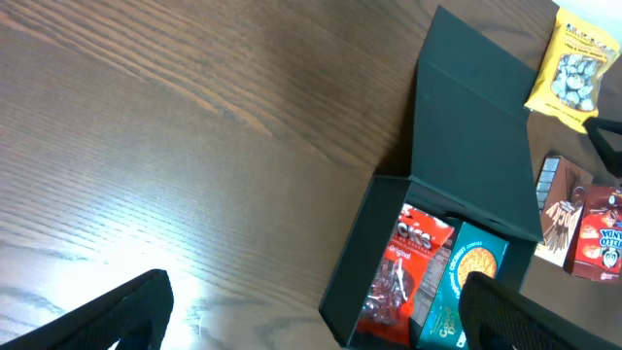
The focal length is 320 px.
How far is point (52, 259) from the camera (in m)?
0.31
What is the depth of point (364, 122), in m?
0.39
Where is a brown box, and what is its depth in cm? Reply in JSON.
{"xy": [565, 180], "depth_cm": 45.8}
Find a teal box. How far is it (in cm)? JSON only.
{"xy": [480, 247], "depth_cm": 38.8}
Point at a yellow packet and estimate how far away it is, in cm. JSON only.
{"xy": [581, 54], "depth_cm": 46.3}
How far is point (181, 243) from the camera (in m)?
0.34
